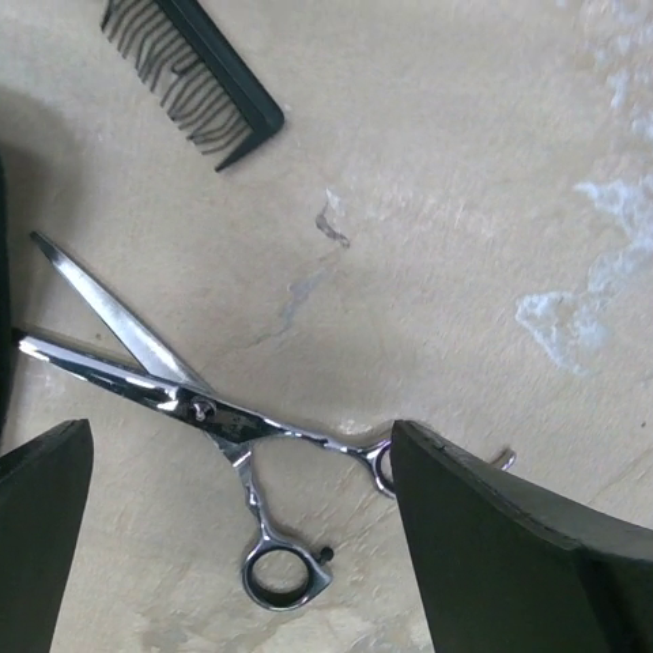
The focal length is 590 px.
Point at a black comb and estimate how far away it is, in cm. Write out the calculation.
Location: (219, 105)
Endpoints: (158, 93), (226, 41)
Size in pixels = sqrt((226 - 158)^2 + (93 - 41)^2) = 86 px
True size: about 2.3 cm
Distance from the camera = focal length * true size / size in pixels = 590 * 2.3 / 86 = 15.8 cm
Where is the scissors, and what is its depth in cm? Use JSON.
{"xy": [168, 388], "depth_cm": 18.2}
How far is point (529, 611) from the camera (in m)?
0.077
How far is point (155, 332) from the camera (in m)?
0.180
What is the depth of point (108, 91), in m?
0.163
